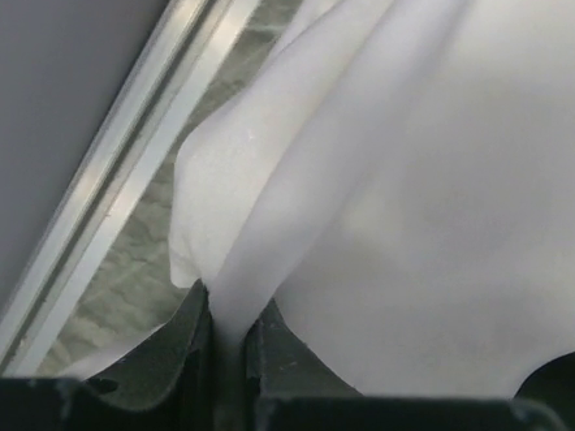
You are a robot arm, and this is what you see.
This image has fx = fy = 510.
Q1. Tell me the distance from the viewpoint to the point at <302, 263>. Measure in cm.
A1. 14.8 cm

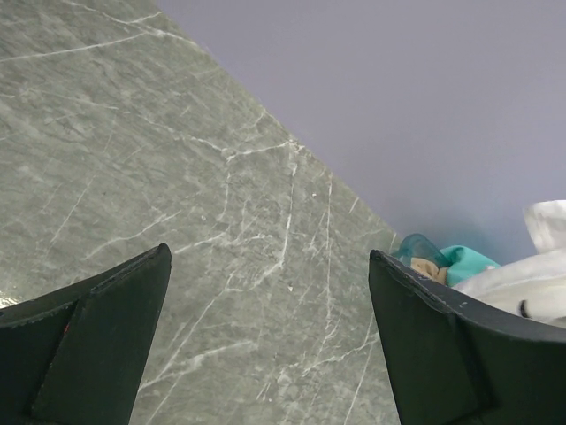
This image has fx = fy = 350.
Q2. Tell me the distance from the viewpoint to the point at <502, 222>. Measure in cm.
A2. 71.9 cm

